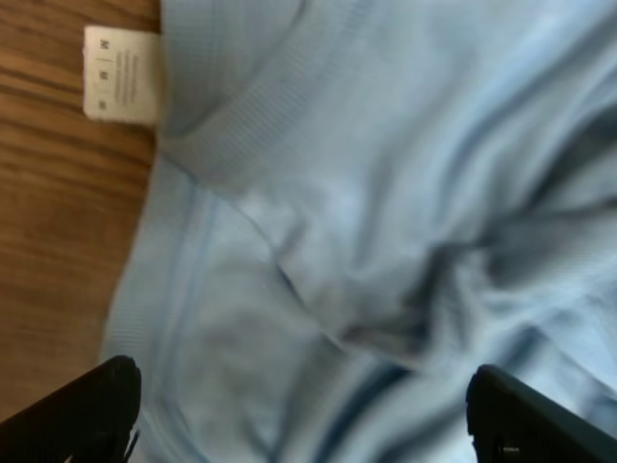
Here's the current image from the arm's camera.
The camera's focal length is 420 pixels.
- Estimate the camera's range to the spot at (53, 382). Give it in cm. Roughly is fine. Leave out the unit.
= 15
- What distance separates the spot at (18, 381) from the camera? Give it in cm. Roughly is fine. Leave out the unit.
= 14
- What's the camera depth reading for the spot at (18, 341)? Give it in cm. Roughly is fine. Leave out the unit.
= 14
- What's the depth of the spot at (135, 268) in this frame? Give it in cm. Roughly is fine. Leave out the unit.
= 14
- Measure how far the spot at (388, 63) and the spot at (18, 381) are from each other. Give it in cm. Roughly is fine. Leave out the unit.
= 17
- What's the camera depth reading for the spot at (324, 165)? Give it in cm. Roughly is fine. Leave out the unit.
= 14
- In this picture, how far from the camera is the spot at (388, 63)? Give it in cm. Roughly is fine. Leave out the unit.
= 14
